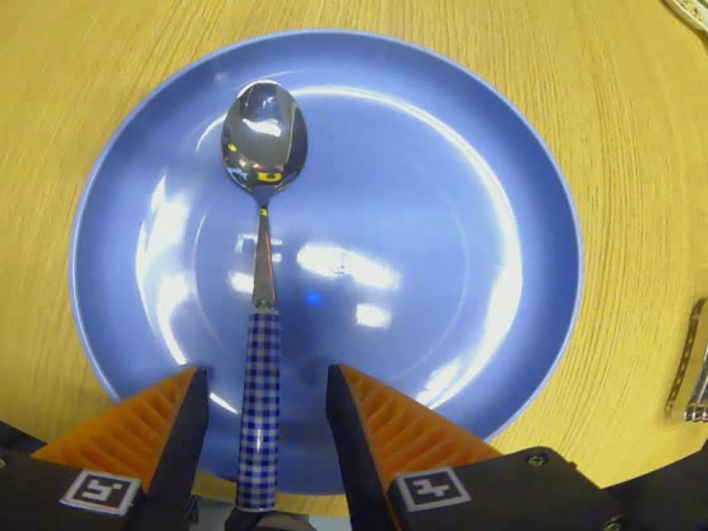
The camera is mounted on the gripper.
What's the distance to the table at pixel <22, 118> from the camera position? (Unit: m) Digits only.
0.149
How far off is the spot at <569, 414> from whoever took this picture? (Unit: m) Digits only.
0.200
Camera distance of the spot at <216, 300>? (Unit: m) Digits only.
0.154
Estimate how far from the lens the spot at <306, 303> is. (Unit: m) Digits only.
0.164
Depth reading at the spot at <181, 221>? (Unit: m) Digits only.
0.150
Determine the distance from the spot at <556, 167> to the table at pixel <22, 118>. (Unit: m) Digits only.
0.258
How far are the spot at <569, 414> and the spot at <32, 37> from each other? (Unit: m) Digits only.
0.394
